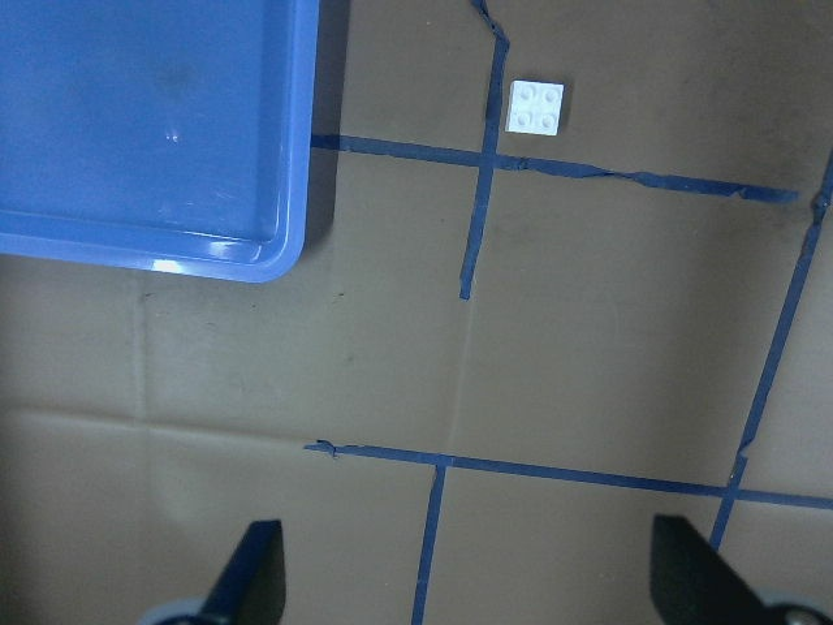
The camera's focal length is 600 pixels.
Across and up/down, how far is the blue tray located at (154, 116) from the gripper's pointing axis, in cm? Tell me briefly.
Shift 19.7 cm to the left and 17.0 cm up.
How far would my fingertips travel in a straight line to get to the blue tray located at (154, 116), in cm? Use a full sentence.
The Euclidean distance from the gripper fingertips to the blue tray is 37.8 cm.
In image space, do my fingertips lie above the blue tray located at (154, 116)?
No.
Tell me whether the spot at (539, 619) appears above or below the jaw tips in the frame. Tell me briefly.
The spot at (539, 619) appears below the jaw tips in the frame.
